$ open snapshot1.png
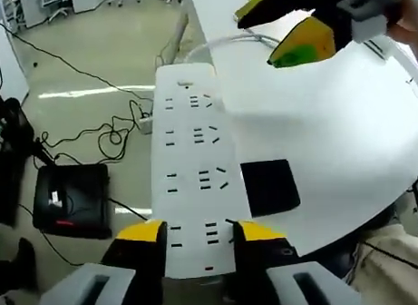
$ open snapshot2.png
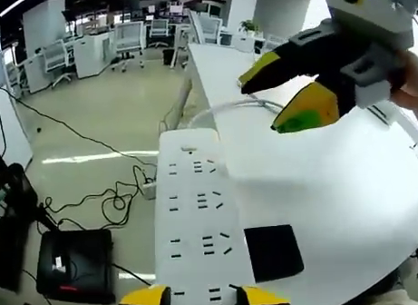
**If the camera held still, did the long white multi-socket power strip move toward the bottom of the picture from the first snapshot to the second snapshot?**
Yes

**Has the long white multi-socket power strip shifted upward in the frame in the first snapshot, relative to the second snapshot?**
Yes

